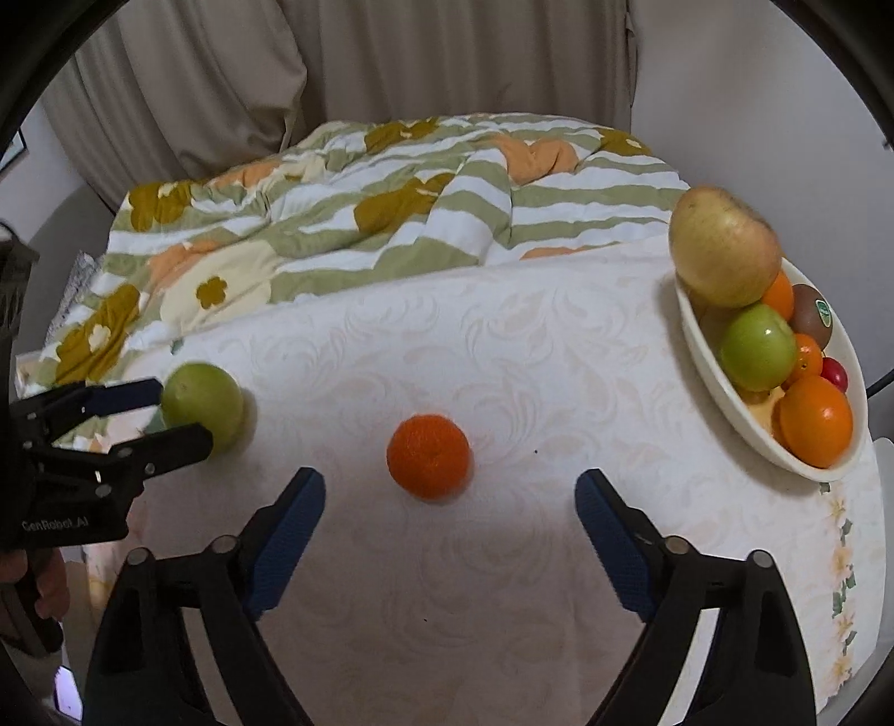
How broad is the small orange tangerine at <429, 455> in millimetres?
Close to 37 millimetres.
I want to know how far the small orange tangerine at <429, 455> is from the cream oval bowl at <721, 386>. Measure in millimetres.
It comes to 144 millimetres.
